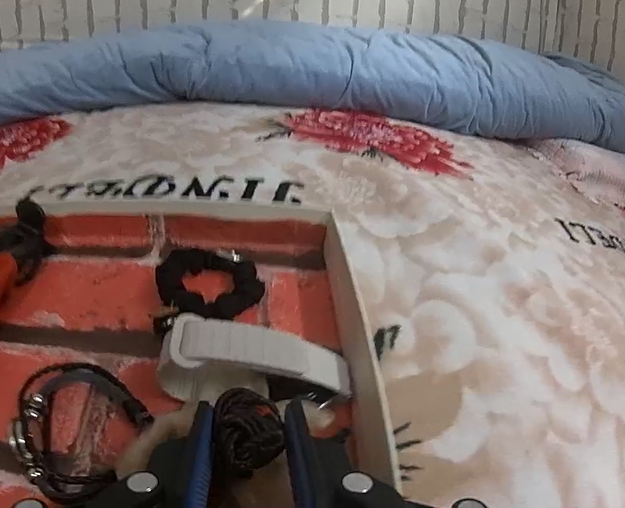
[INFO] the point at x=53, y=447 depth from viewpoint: 12.1 centimetres
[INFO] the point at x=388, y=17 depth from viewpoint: 93.3 centimetres
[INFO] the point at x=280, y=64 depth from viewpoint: 59.2 centimetres
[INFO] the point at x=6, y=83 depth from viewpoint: 50.5 centimetres
